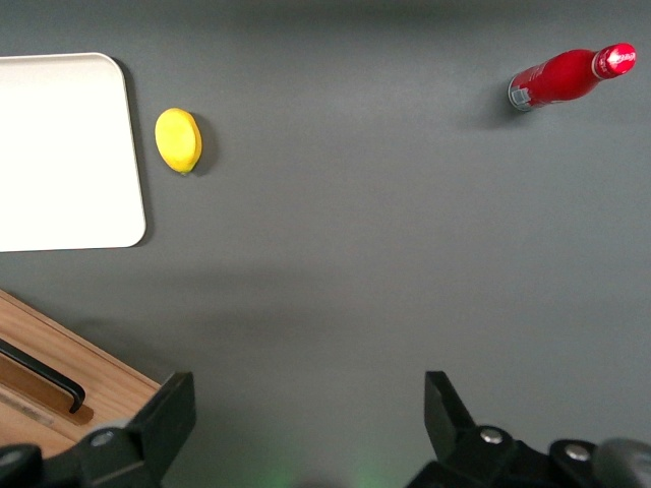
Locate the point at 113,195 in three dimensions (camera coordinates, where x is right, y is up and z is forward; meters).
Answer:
(-0.318, 0.071, 0.571)

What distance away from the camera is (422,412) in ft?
2.13

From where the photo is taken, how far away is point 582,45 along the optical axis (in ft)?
1.72

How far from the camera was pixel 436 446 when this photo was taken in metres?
0.12

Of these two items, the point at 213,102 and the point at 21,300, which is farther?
the point at 21,300

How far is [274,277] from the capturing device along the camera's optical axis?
0.60 metres

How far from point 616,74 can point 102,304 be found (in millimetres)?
722

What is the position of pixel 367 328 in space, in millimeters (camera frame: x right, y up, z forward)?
(59, -133, 616)

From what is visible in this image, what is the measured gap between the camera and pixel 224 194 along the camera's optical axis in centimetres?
57.2

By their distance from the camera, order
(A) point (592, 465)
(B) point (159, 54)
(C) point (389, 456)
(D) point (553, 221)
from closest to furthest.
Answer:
1. (A) point (592, 465)
2. (B) point (159, 54)
3. (D) point (553, 221)
4. (C) point (389, 456)

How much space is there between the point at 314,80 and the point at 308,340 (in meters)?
0.39

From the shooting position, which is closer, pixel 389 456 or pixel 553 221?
pixel 553 221

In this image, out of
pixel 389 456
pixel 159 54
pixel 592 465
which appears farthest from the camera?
pixel 389 456

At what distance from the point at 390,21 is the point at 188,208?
15.08 inches

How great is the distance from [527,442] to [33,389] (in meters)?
0.75

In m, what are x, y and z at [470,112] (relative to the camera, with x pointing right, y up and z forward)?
(0.195, 0.184, 0.544)

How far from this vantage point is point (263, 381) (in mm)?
639

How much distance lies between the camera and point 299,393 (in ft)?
2.11

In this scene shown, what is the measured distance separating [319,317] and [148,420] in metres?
0.51

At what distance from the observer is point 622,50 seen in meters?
0.36

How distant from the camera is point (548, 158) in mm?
556

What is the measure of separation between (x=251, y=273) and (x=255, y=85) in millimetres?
271

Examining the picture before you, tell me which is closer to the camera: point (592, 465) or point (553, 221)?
point (592, 465)
